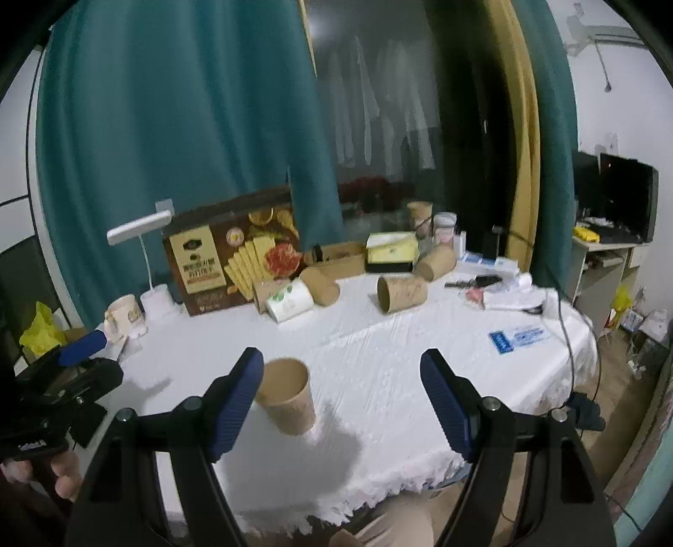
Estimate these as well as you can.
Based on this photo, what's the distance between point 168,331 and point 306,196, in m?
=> 0.501 m.
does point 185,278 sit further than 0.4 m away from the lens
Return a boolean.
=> True
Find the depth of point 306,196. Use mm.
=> 650 mm.
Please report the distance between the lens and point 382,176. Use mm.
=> 1148 mm.
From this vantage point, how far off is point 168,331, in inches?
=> 21.1 in.
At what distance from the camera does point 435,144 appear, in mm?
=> 1185 mm.
